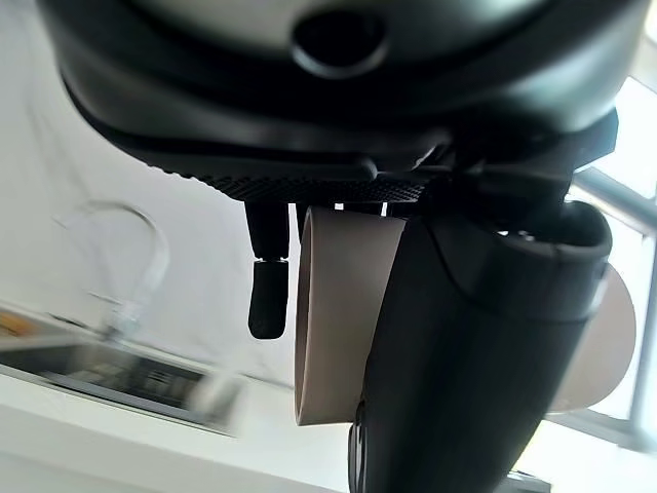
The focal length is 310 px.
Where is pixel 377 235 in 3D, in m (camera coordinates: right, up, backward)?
(0.012, 0.008, -0.104)

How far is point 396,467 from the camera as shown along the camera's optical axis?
0.075m

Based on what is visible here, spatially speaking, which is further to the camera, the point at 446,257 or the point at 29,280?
the point at 29,280

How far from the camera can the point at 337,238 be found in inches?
3.96

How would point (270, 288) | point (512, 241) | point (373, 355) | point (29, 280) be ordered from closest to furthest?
point (512, 241), point (373, 355), point (270, 288), point (29, 280)

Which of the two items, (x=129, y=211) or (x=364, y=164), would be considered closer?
(x=364, y=164)

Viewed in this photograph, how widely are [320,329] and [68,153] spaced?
108.2cm

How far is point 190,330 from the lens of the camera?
835 mm

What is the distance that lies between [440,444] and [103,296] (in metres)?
0.971

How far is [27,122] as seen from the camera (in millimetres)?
811

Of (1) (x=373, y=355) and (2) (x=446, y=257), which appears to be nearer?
(2) (x=446, y=257)

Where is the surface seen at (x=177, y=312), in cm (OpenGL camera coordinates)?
(-44.5, -14.6, -83.3)

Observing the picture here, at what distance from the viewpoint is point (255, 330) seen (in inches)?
5.92

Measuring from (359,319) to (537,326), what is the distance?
0.159ft

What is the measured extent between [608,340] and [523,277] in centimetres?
8.6

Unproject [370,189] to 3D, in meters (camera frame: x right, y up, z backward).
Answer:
(0.007, 0.019, -0.084)

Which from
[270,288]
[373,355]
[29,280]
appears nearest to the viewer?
[373,355]

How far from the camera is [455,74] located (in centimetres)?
4.7

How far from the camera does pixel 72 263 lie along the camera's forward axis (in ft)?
2.598

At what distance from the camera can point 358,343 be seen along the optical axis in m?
0.091

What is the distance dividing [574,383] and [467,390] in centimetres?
7.0

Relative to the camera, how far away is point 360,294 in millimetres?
96
